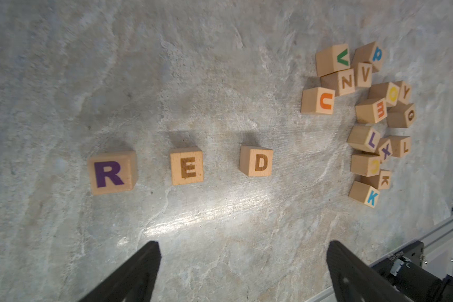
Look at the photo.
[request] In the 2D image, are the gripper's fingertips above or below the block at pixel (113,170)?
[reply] below
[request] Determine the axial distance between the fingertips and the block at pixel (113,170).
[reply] 61 mm
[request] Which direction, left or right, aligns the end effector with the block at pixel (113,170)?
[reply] left
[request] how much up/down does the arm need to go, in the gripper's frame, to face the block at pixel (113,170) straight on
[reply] up by 6 mm
